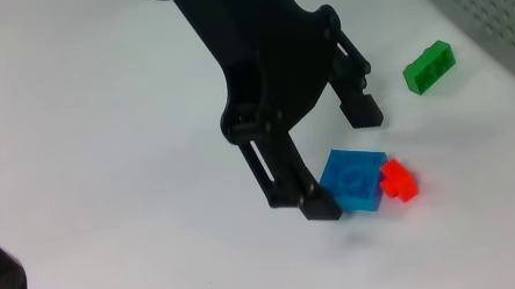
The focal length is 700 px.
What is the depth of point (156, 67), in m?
0.540
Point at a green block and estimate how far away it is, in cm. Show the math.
Location: (428, 67)
Edges: (408, 86), (451, 47)
Size in pixels = √((451 - 408)² + (86 - 47)²) = 58 px
True size ≈ 3.4 cm
Depth = focal length · true size / size in pixels = 700 · 3.4 / 58 = 41.0 cm
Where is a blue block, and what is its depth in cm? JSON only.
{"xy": [353, 180], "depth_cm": 36.8}
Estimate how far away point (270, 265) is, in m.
0.363
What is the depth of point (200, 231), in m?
0.399
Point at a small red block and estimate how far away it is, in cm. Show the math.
Location: (395, 180)
Edges: (381, 166), (413, 198)
Size in pixels = √((413 - 381)² + (198 - 166)²) = 45 px
True size ≈ 2.2 cm
Depth = focal length · true size / size in pixels = 700 · 2.2 / 45 = 34.2 cm
